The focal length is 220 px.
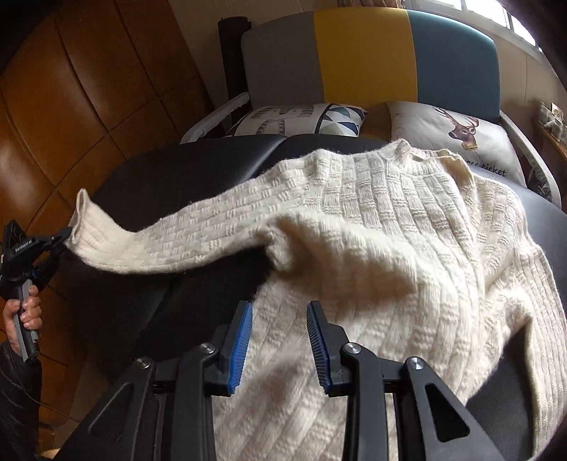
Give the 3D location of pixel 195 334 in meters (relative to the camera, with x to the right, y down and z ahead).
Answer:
(-0.088, 0.093, 0.207)

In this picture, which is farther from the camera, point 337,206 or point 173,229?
point 173,229

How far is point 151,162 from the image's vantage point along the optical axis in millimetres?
576

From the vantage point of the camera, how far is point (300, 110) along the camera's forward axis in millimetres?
666

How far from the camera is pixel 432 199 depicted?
0.650 feet

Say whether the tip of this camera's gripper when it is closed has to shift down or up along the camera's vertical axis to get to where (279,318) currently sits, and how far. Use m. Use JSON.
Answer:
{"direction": "down", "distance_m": 0.023}

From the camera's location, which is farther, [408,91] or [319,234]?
[408,91]

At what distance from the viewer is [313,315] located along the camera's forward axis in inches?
4.05

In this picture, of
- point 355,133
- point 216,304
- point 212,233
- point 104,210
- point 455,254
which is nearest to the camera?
point 455,254

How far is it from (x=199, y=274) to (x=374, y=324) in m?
0.21

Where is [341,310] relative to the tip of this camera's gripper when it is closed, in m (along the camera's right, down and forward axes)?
(0.044, 0.009, 0.017)

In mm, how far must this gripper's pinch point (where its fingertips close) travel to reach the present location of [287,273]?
70

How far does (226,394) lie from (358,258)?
119 mm

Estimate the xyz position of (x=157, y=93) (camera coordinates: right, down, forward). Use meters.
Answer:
(-0.701, -0.889, 0.878)

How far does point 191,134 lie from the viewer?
667 mm

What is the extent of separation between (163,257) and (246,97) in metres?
0.92

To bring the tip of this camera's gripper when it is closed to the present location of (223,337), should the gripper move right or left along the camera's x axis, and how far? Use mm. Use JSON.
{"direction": "left", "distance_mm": 25}

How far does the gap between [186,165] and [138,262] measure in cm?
29.1

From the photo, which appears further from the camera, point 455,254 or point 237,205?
point 237,205

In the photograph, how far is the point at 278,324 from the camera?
173 millimetres

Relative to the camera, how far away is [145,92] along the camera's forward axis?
0.81m

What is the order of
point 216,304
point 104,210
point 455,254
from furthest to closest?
point 104,210, point 216,304, point 455,254

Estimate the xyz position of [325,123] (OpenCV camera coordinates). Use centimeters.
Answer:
(14.6, -38.5, 58.9)

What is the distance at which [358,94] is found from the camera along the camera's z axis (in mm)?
647

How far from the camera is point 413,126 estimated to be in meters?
0.49

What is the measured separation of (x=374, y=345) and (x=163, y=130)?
1.38 metres
